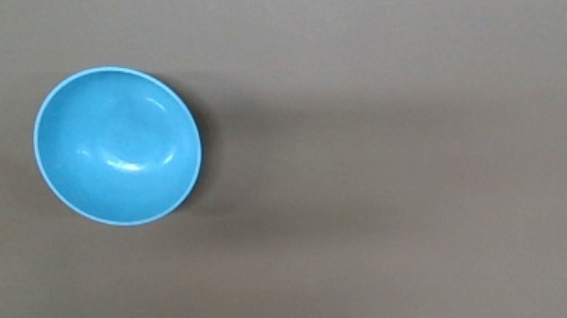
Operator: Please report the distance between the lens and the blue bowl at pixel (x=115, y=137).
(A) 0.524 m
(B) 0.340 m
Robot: (A) 0.524 m
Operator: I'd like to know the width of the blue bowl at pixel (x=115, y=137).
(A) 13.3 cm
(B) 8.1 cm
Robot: (A) 13.3 cm
